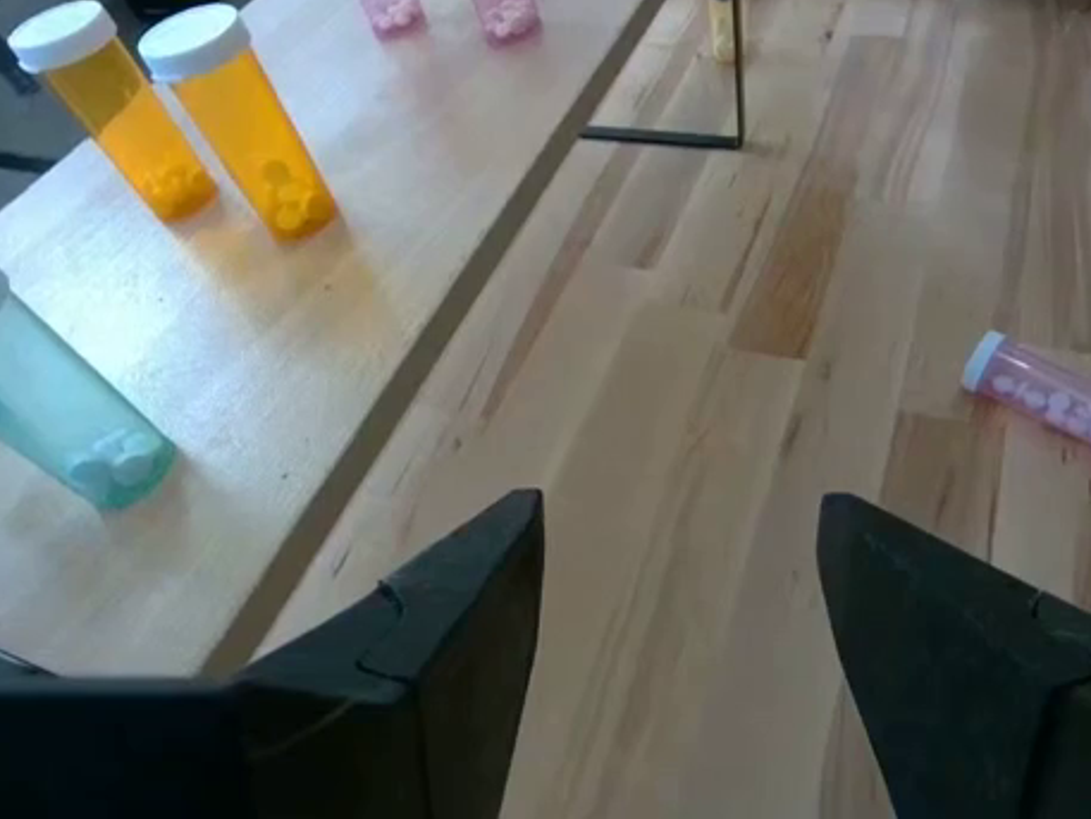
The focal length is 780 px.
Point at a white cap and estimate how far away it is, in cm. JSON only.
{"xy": [199, 39], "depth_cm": 19.1}
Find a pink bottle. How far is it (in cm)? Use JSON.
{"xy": [1011, 376], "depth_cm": 32.1}
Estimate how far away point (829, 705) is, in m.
0.268
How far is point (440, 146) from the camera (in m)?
0.253
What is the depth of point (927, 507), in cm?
30.6
